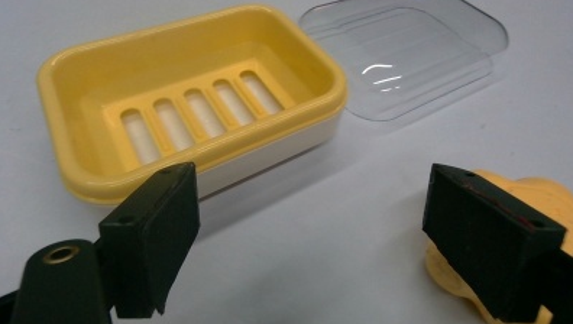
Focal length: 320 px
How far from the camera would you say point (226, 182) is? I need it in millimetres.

About 142 millimetres.

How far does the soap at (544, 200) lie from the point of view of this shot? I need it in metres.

About 0.122 metres.

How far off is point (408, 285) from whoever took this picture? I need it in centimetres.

About 13.4 centimetres.

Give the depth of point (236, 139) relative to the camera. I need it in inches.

About 5.0 inches.

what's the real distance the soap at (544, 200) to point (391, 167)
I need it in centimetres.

About 6.6 centimetres.

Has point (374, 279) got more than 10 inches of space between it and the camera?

Nope.

